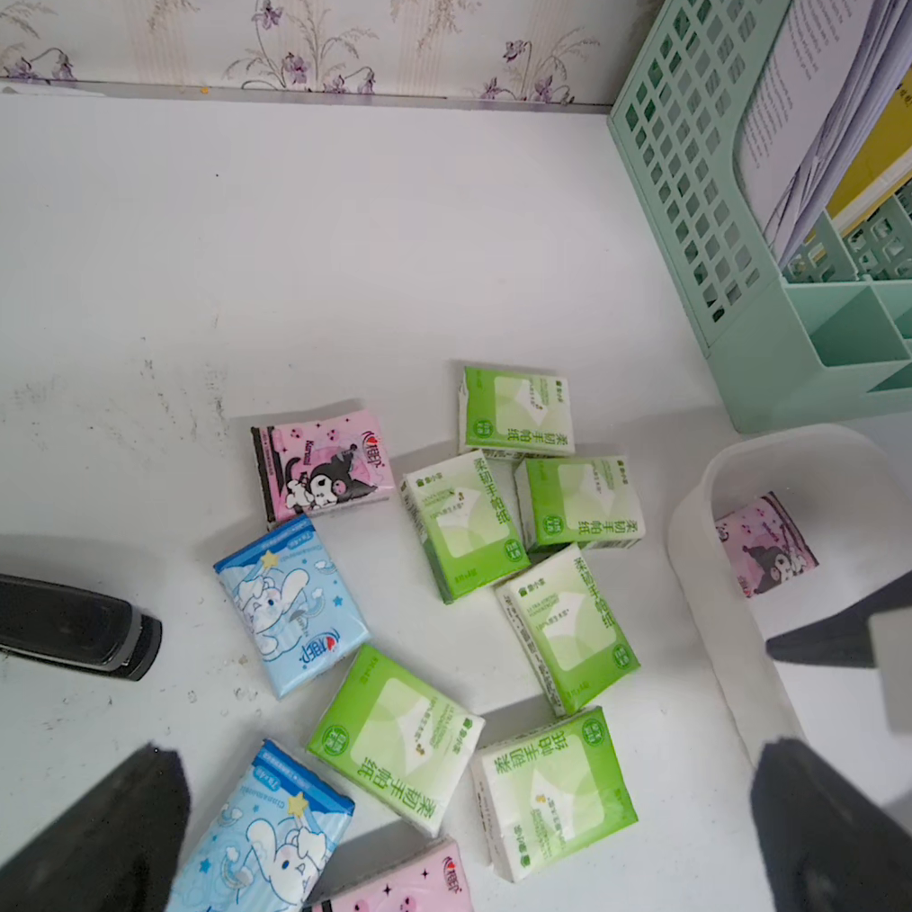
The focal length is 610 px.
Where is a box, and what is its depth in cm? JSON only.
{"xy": [451, 497], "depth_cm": 35.9}
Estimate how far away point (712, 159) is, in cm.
47.2
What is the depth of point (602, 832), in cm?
31.4
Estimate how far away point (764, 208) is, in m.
0.430
